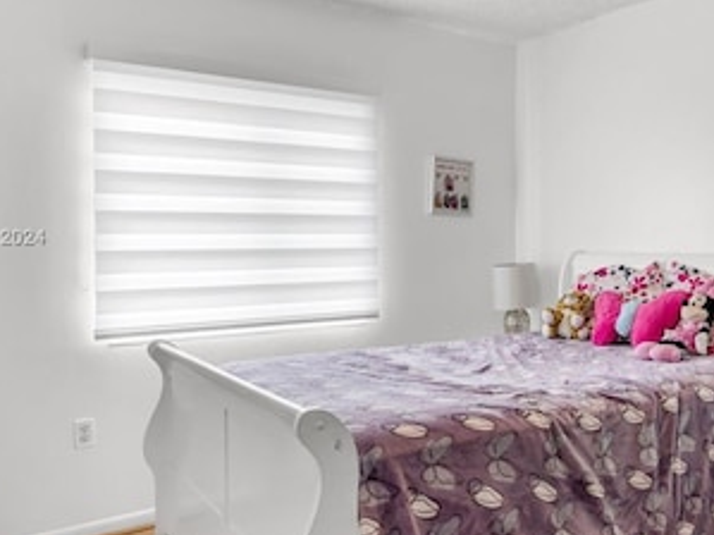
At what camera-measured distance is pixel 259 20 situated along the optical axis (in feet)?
12.3

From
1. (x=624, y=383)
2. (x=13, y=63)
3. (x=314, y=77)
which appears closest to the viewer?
(x=624, y=383)

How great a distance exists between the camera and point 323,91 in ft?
12.7

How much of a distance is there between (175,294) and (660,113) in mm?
2543

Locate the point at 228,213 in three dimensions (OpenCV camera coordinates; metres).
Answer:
(-0.58, -0.26, 3.69)

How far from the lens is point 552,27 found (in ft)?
13.8

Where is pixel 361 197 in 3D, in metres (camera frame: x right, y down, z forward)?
(0.05, -0.39, 4.05)

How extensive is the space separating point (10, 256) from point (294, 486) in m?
1.99

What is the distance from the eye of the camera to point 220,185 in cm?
368

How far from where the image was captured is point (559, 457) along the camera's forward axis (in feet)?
6.81

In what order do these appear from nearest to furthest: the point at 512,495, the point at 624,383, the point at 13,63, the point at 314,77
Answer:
the point at 512,495 → the point at 624,383 → the point at 13,63 → the point at 314,77

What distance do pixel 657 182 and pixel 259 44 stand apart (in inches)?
84.2

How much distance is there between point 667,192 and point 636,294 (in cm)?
61

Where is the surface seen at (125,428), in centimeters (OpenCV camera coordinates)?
(-98, 71, 355)

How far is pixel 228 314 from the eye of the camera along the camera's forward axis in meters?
3.73

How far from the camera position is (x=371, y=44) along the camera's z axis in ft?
13.3

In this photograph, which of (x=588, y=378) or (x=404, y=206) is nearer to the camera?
(x=588, y=378)

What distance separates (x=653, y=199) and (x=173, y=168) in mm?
2358

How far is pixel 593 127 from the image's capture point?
13.2ft

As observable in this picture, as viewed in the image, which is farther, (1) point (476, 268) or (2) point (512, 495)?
(1) point (476, 268)

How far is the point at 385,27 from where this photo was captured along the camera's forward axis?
4.11m

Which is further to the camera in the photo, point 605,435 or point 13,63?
point 13,63

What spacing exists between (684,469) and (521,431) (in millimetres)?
703
